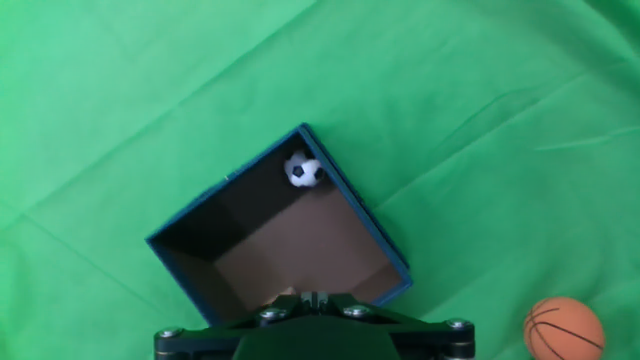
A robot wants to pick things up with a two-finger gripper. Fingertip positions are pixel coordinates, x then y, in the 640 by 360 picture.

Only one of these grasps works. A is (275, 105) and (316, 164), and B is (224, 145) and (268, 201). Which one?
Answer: B

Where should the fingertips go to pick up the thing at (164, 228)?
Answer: [[242, 145], [266, 231]]

